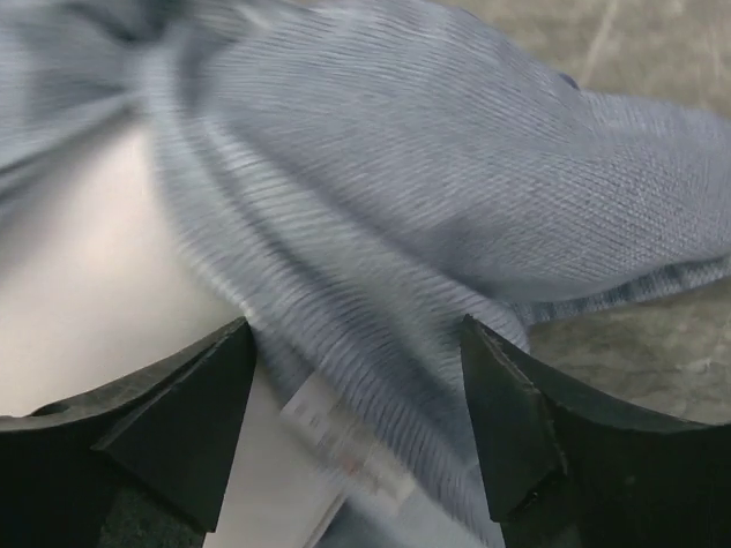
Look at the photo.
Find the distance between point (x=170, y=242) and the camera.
15.4 cm

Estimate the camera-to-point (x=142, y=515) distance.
8.0 cm

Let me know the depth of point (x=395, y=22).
15.1 cm

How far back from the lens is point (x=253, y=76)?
15.7 cm

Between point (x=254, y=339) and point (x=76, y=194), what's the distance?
8.3 cm

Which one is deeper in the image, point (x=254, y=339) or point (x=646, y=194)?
point (x=646, y=194)

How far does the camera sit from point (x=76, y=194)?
15.9 cm

